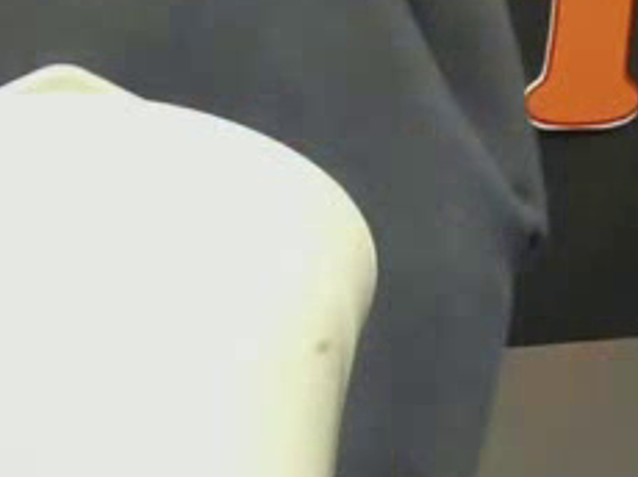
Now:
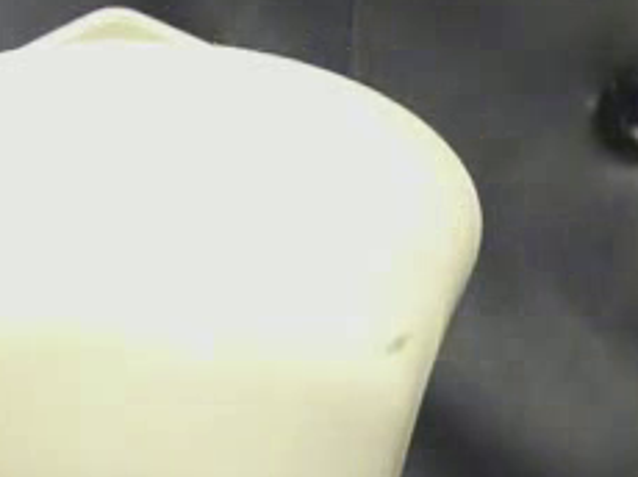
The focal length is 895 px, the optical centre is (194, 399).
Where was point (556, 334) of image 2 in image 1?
out of view
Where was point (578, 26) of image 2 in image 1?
out of view
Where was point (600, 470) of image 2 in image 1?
out of view
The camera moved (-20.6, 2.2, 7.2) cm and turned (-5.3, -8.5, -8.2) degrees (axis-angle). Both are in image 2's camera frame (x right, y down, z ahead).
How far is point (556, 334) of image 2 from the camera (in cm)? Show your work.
In image 1: out of view, so can't triangulate
Depth by eye: about 15.6 cm
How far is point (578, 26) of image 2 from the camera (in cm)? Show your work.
In image 1: out of view, so can't triangulate
Depth by eye: about 12.4 cm
